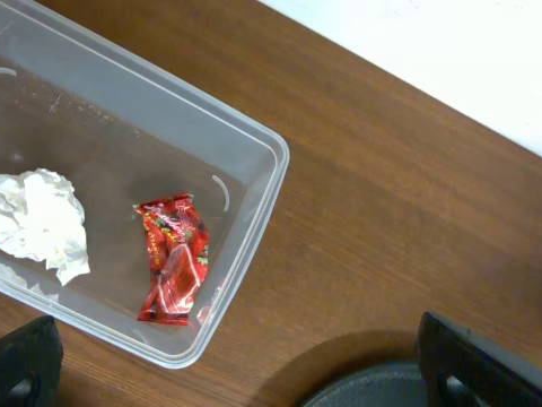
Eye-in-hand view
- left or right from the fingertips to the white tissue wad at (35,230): Left
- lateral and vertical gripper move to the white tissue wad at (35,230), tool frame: Left 16.7 cm, down 7.7 cm
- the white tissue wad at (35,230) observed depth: 29.7 cm
